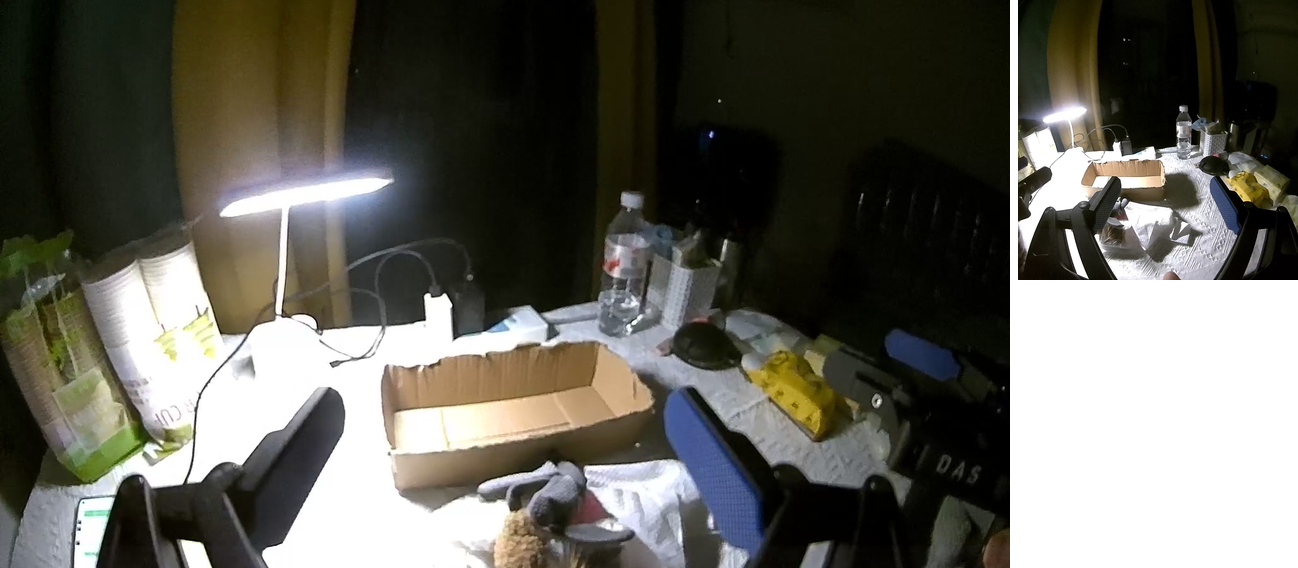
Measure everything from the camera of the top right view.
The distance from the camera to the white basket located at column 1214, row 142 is 51.4 cm.
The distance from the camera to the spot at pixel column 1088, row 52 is 49.0 cm.
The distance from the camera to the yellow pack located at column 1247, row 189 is 29.6 cm.
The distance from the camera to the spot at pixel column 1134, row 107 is 84.0 cm.
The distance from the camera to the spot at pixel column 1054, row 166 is 44.1 cm.
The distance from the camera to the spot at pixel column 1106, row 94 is 71.7 cm.
